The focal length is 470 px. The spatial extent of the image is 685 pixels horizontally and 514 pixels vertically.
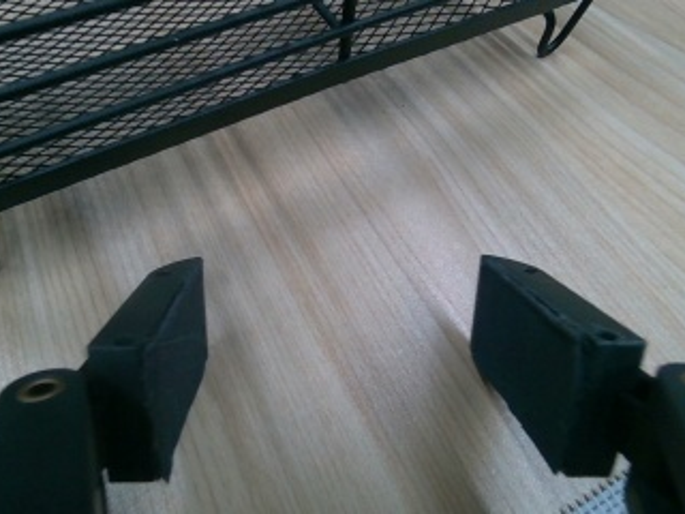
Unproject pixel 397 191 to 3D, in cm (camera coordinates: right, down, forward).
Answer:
(1.5, -1.8, 13.3)

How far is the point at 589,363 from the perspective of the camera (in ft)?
0.214

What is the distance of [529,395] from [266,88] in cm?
7.8

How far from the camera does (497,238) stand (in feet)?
0.416

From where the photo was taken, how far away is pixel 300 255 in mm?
121

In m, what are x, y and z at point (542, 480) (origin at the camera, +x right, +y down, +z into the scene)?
(0.040, 0.045, 0.097)

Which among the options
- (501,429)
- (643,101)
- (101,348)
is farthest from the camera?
(643,101)

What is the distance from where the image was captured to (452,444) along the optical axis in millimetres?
99

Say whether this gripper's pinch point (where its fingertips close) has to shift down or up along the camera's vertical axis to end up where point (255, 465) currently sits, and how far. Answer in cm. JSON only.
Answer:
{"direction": "down", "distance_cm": 3.6}

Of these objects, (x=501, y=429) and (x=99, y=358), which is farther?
(x=501, y=429)

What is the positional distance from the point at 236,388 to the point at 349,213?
5.5 centimetres

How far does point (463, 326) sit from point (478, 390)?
0.60 inches

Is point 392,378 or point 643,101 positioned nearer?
point 392,378

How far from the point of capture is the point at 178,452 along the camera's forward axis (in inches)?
3.72

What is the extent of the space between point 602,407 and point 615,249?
0.240ft

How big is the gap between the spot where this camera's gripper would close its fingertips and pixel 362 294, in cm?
0.7

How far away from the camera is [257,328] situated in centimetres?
10.9

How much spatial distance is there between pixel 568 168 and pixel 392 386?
0.280ft

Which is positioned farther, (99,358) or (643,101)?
(643,101)

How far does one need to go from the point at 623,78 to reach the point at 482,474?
0.140 metres

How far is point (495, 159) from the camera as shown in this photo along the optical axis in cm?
14.2

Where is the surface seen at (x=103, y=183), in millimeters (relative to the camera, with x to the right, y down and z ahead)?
(-69, -21, 129)

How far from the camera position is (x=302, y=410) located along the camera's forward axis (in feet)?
0.330

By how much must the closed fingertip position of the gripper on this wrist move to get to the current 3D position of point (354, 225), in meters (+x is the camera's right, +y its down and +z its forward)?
(0.004, -0.015, 0.014)

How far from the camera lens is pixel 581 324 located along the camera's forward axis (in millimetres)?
68

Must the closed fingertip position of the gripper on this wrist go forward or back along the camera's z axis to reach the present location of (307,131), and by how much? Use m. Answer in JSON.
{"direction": "forward", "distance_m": 0.031}

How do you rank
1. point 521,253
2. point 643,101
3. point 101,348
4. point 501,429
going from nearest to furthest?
point 101,348, point 501,429, point 521,253, point 643,101
